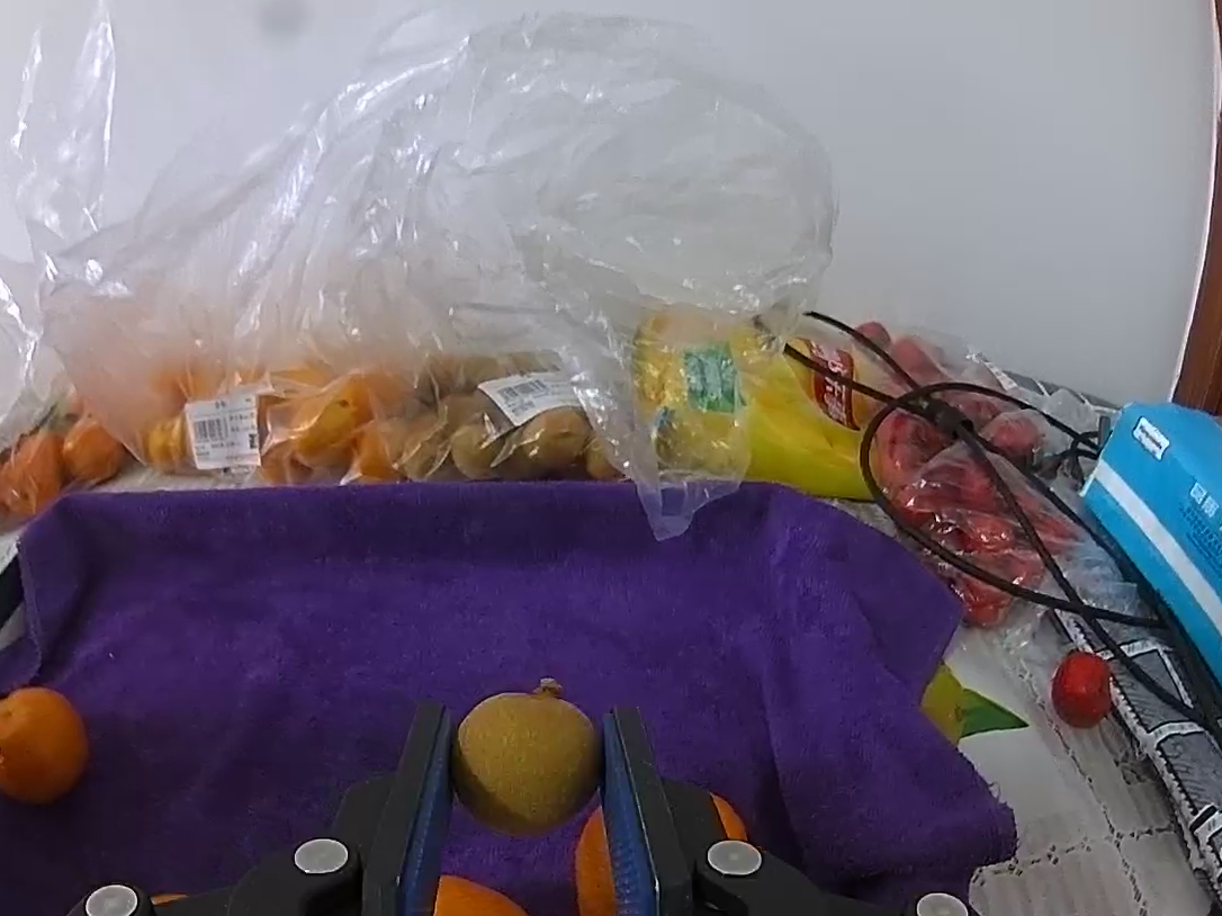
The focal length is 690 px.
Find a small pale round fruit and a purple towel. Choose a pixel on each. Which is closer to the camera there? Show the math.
Small pale round fruit: at (529, 751), depth: about 10.5 cm
Purple towel: at (248, 649), depth: about 24.0 cm
Comparison: 10.5 < 24.0
Answer: small pale round fruit
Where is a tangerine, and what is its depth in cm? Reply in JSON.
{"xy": [29, 741], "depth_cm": 17.2}
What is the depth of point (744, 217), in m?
0.192
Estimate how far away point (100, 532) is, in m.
0.272
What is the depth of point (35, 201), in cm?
14.5
